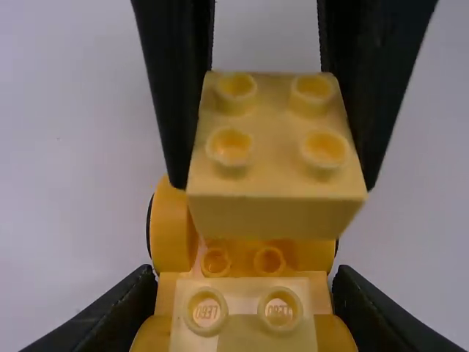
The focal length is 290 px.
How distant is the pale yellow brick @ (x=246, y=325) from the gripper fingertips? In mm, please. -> 30 millimetres.
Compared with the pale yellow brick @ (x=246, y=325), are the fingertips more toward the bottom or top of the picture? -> Top.
